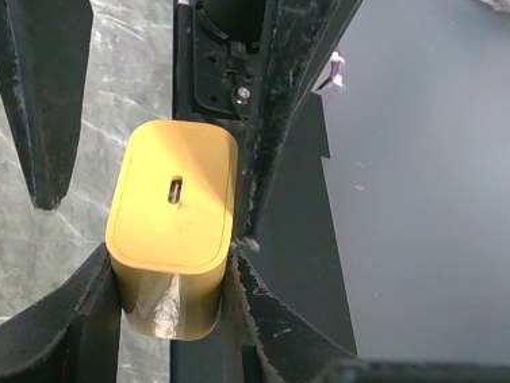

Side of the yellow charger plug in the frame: left.
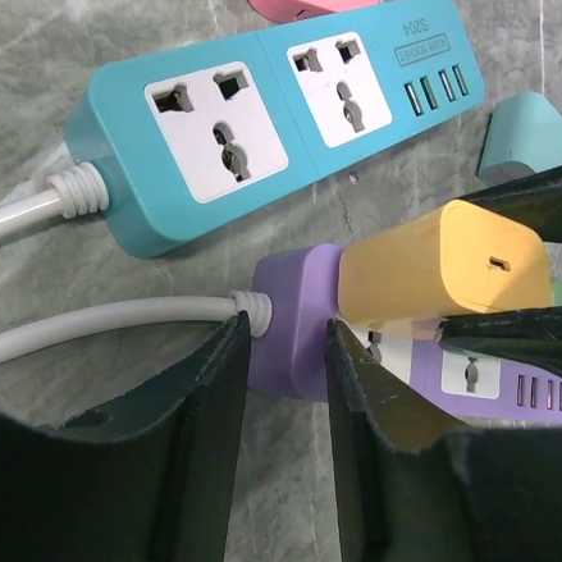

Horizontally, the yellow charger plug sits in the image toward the right.
